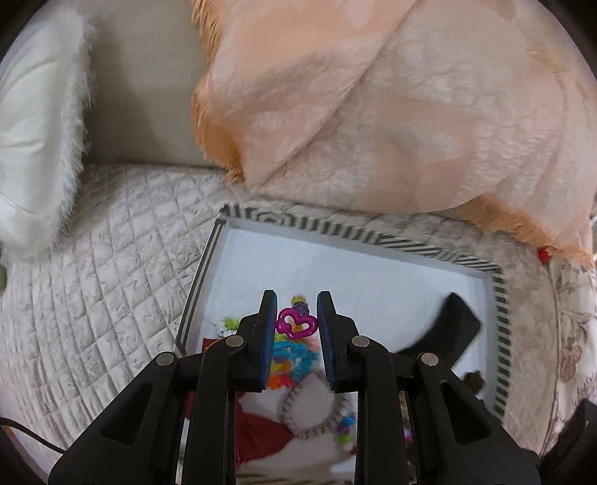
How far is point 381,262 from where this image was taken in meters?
0.223

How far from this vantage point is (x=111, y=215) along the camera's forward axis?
227 millimetres

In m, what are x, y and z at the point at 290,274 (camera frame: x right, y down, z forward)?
(-0.005, 0.027, 0.209)

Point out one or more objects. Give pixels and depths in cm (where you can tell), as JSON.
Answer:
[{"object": "magenta heart link", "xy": [296, 324]}, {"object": "quilted bed", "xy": [112, 239], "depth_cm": 21.1}]

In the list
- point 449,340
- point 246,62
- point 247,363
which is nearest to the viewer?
point 247,363

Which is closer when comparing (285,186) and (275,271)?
(275,271)

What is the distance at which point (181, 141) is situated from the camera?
10.08 inches

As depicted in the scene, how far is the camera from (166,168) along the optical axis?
290 millimetres

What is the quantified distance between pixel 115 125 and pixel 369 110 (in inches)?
13.15

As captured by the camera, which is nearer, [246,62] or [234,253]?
[246,62]

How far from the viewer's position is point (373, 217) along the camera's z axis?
0.255 meters

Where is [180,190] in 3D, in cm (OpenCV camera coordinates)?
(-14.6, -7.0, 26.2)

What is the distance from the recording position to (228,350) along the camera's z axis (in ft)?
0.237

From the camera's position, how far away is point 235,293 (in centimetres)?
19.6

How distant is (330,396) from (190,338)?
123 millimetres

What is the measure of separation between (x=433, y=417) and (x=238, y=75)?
210 mm

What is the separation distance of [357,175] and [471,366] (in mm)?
253

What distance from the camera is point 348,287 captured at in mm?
208
